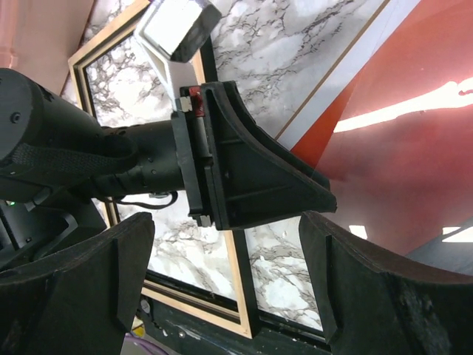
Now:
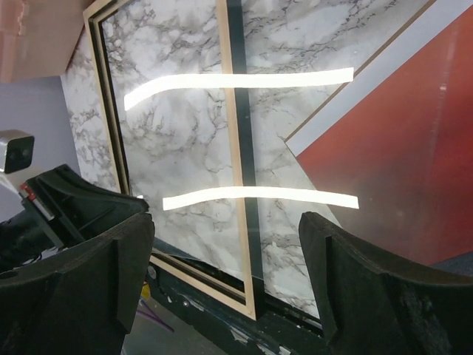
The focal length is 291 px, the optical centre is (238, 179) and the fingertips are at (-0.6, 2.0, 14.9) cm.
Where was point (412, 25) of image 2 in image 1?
[354, 47]
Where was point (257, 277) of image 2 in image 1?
[249, 294]
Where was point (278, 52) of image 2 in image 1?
[248, 79]
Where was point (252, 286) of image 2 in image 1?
[245, 303]
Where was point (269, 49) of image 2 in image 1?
[239, 77]
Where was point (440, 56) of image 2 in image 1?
[377, 73]
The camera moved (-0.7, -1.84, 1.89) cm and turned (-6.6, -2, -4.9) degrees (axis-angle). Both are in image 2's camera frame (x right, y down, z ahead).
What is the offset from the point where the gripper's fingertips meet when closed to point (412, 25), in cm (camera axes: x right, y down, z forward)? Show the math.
Same point in image 1: (354, 47)
Lens distortion: small
Corrected for the turn = (354, 47) rotated by (6.6, 2, 4.9) degrees = (387, 14)
Disparity in x = 387 - 412 = -25 px
Pixels from centre = 387 - 238 = 149 px
Depth = (focal length · move right - pixels from centre · move ahead) / disparity = (291 · (-0.7) - 149 · 1.89) / (-25) = (-203.7 - 281.61) / (-25) = -485.31 / (-25) = 19.4 cm
Right of the camera ≈ 11.7 cm
Down from the camera ≈ -10.4 cm
From the fingertips = (right, down, depth) - fingertips = (11.7, -10.4, 19.4) - (-0.6, 2.0, 14.9) = (12.3, -12.4, 4.5) cm
Between the fingers? no
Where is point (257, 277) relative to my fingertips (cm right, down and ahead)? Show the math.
Same point in image 1: (249, 294)
Lens distortion: small
Corrected for the turn = (249, 294) rotated by (6.6, 2, 4.9) degrees = (250, 258)
Disparity in y = 258 - 277 = -19 px
Pixels from centre = 258 - 179 = 79 px
Depth = (focal length · move down - pixels from centre · move ahead) / disparity = (291 · (-1.84) - 79 · 1.89) / (-19) = (-535.44 - 149.31) / (-19) = -684.75 / (-19) = 36.0 cm
Right of the camera = (x - centre x) · depth / focal length = (257 - 238) · 36.0 / 291 = 2.4 cm
Down from the camera = (y - centre y) · depth / focal length = (277 - 179) · 36.0 / 291 = 12.1 cm
From the fingertips = (right, down, depth) - fingertips = (2.4, 12.1, 36.0) - (-0.6, 2.0, 14.9) = (3.0, 10.1, 21.1) cm
Between the fingers? no
